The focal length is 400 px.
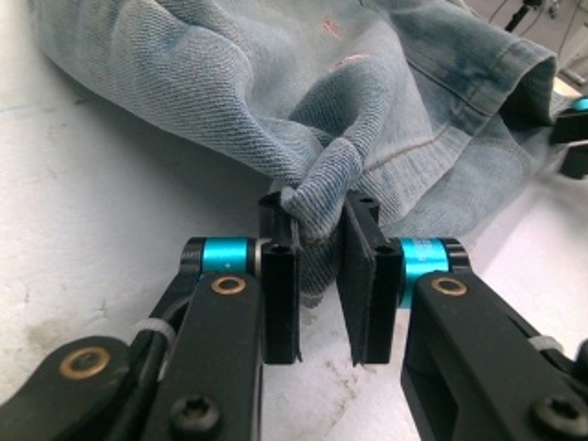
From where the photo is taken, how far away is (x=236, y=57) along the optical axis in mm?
109

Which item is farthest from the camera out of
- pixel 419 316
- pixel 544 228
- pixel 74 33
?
pixel 544 228

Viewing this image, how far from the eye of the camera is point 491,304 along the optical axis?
0.070 metres

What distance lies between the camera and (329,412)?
0.122 m

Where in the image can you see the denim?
(258, 83)

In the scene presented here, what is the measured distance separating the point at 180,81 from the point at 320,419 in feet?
0.343

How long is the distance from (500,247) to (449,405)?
0.164 m

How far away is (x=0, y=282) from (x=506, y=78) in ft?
0.791

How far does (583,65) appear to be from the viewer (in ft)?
9.206

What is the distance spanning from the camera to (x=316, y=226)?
3.82 inches

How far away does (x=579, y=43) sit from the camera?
2420mm

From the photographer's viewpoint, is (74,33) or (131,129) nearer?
(74,33)

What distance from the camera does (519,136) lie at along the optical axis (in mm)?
251

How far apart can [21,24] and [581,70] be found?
3562 millimetres

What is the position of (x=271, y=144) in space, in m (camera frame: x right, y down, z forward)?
(-0.006, -0.019, 0.100)

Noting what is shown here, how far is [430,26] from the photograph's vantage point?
23.4cm

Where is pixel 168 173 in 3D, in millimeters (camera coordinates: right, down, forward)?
(-50, -19, 156)

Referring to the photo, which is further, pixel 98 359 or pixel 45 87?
pixel 45 87
